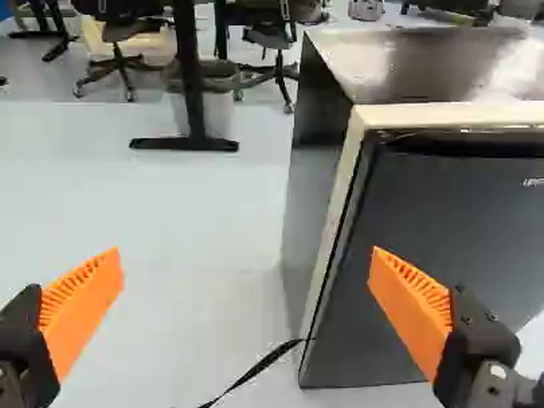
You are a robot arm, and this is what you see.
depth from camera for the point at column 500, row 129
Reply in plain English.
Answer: Its depth is about 38.6 cm.
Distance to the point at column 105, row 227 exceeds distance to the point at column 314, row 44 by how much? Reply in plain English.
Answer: The point at column 105, row 227 sits 69.2 cm further back.
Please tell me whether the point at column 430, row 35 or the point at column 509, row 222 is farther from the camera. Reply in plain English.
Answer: I'd go with the point at column 430, row 35.
